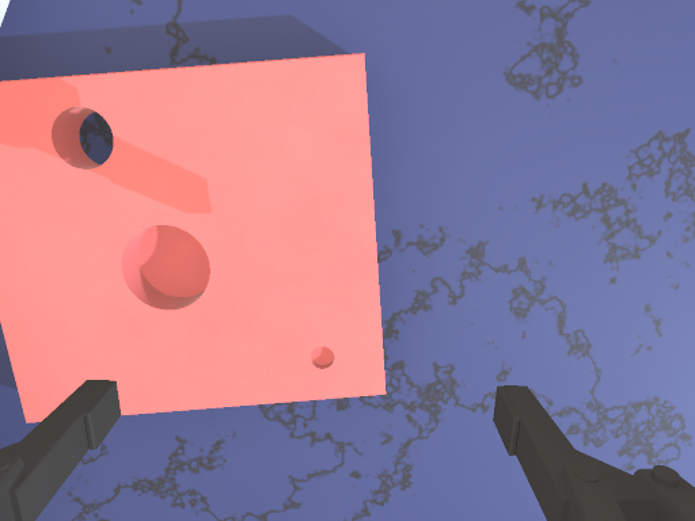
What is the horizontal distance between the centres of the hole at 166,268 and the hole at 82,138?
2.1 inches

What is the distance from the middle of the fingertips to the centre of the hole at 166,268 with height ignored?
2.3 inches

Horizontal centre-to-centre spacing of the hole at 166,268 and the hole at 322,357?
2.7 inches

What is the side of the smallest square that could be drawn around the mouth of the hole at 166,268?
1.3 inches

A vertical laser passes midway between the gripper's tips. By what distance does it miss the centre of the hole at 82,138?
4.1 inches

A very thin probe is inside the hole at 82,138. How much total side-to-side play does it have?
0.8 inches

